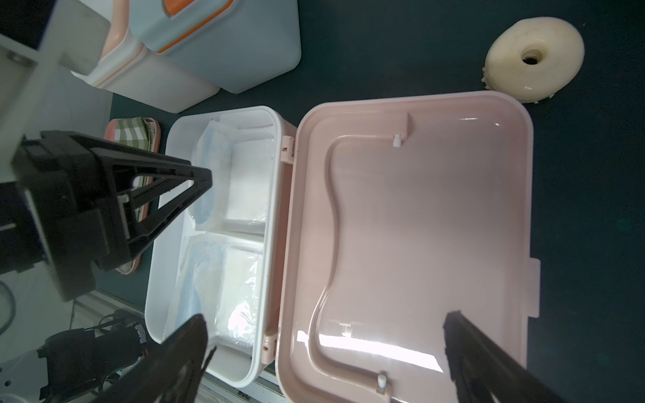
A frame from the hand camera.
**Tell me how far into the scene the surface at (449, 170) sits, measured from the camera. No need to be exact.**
Approximately 0.17 m.

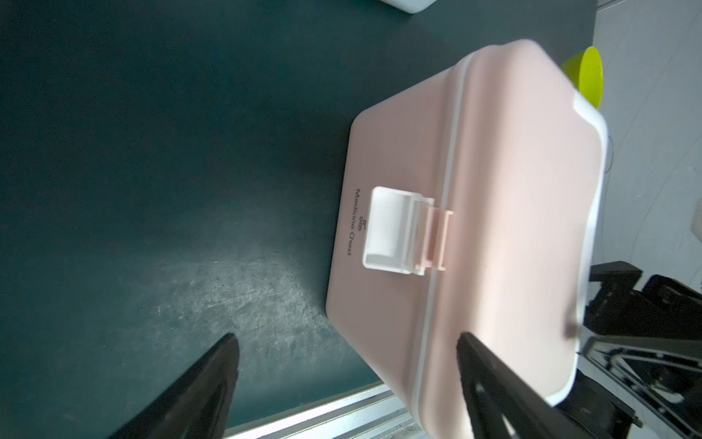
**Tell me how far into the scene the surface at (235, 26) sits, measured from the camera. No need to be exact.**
Approximately 0.19 m.

